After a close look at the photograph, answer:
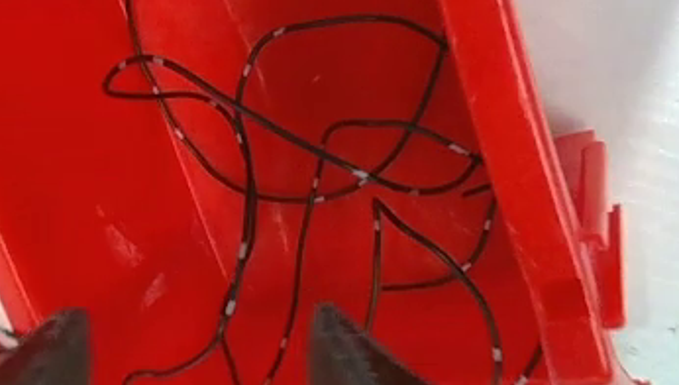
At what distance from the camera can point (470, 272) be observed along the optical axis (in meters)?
0.230

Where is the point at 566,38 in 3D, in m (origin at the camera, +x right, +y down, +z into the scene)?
(0.051, -0.036, 0.208)

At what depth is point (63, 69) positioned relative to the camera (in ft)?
0.660

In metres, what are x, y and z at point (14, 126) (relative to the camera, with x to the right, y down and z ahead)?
(-0.073, -0.015, 0.183)

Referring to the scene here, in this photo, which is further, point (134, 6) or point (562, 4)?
point (134, 6)

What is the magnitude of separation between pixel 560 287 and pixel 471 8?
0.049 metres

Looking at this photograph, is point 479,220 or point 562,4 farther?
point 479,220

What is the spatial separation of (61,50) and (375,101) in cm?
8.0

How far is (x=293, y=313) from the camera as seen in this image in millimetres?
242

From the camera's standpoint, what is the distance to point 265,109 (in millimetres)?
229

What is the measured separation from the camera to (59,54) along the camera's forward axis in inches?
7.92

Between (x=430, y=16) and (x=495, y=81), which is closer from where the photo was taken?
(x=495, y=81)

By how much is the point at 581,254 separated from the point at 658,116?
7.4cm

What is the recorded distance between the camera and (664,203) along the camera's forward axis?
0.707 feet

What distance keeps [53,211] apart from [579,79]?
0.416ft

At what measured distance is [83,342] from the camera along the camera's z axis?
0.418 feet

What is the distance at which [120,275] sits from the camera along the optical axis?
20.8cm

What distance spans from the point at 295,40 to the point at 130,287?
0.251 ft

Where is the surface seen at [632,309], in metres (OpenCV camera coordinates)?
(0.073, 0.030, 0.227)

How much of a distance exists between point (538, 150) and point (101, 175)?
0.370 ft

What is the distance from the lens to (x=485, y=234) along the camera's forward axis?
224 mm

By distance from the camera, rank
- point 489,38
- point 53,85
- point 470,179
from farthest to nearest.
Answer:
point 470,179
point 53,85
point 489,38

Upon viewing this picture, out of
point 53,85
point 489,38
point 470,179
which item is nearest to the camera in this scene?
point 489,38
